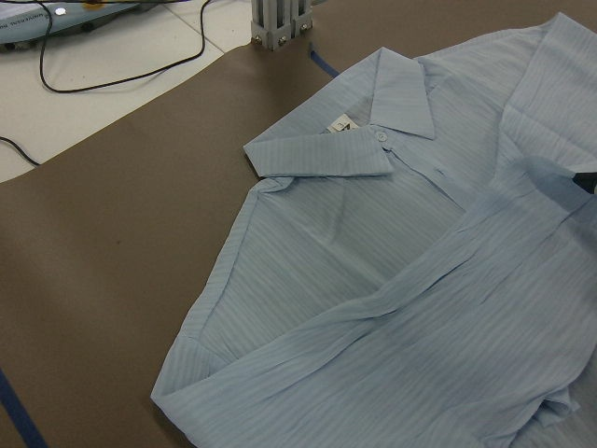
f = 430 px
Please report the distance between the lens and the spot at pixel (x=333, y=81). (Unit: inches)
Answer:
approximately 17.9 in
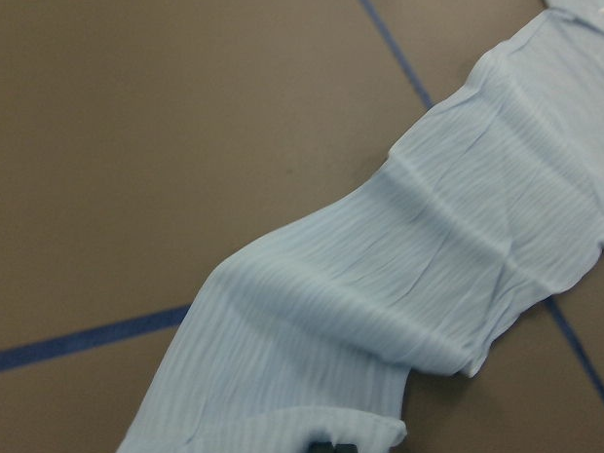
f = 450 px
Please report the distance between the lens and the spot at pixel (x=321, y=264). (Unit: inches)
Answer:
approximately 10.8 in
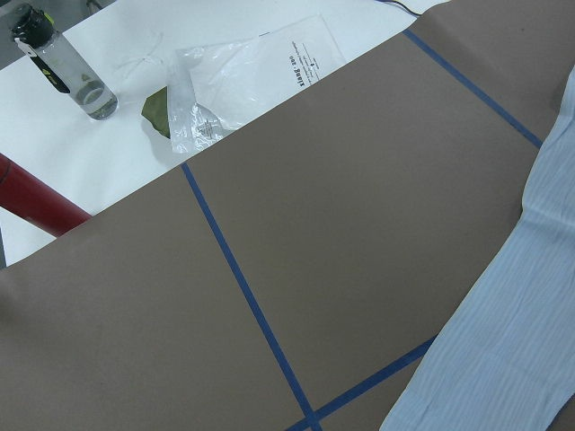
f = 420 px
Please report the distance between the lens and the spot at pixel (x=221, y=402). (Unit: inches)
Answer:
approximately 18.3 in
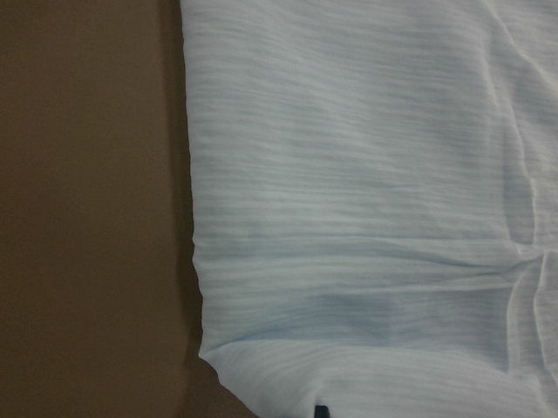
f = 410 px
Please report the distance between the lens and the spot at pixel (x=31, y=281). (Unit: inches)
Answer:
approximately 6.5 in
